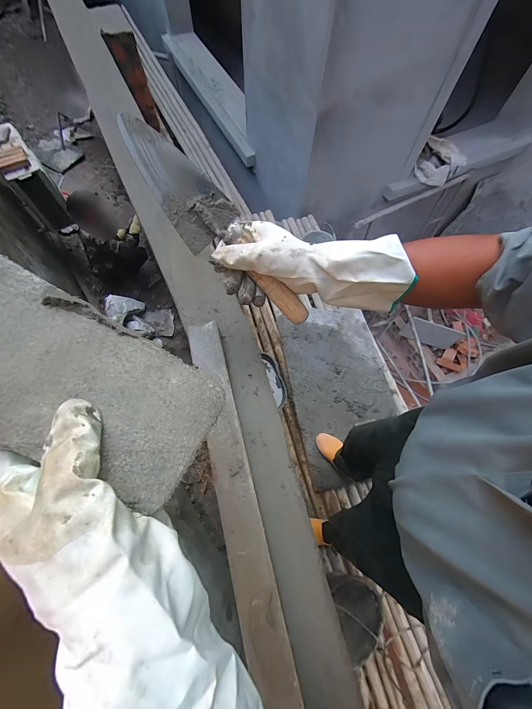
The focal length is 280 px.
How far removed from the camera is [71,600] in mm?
139

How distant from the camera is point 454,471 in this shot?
10.53 inches

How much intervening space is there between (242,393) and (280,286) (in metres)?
0.183

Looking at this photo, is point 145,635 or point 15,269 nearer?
point 145,635

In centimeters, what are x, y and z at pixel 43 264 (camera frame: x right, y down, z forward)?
(-174.2, -70.1, 216.6)

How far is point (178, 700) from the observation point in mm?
138

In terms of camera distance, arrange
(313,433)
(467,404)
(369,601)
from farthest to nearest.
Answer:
(313,433) > (369,601) > (467,404)

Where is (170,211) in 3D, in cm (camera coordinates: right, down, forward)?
(-12.5, -18.6, 35.9)

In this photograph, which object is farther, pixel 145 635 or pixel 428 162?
pixel 428 162

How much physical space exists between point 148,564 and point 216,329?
0.343 meters

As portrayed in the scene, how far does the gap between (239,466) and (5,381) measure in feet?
0.915

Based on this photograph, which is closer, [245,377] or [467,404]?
[467,404]

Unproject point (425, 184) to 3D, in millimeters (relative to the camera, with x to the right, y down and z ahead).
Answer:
(1232, -1317, 2144)

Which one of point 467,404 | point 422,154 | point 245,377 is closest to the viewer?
point 467,404

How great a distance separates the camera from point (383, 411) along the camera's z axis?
1.387 m

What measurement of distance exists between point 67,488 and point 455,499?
31.0 centimetres

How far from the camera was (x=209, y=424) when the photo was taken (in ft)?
0.702

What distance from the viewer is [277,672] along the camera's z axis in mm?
297

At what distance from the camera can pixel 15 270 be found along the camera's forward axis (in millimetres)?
201

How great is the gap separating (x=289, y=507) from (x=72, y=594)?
295 mm

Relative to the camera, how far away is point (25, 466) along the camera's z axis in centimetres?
17.5

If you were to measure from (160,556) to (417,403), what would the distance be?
2659 mm

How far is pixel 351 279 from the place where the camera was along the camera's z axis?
1.112ft
